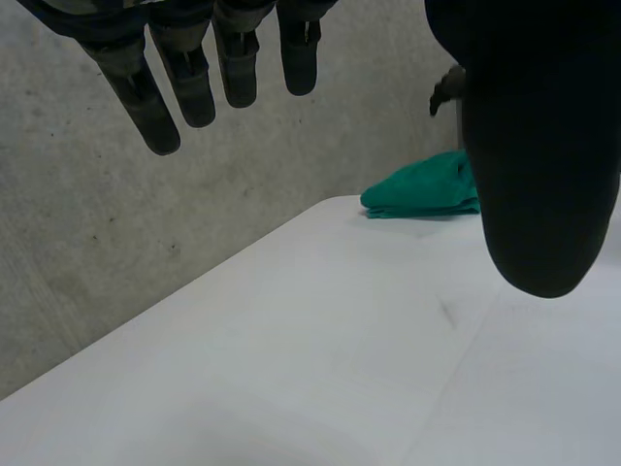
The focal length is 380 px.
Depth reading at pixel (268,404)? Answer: From the lens, pixel (268,404) is about 35.5 cm away.
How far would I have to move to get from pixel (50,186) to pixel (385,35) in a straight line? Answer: The direct distance between pixel (50,186) and pixel (385,35) works out to 106.4 cm.
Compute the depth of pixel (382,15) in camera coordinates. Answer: The camera sees pixel (382,15) at a depth of 120.1 cm.
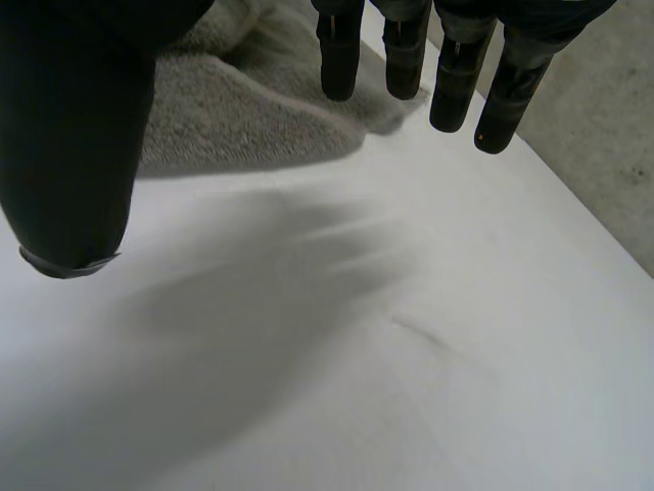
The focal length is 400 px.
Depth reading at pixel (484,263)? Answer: From the lens, pixel (484,263) is about 31.8 cm away.
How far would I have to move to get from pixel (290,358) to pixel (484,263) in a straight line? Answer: The direct distance between pixel (290,358) and pixel (484,263) works out to 20.3 cm.
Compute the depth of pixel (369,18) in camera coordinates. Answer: The camera sees pixel (369,18) at a depth of 58.1 cm.
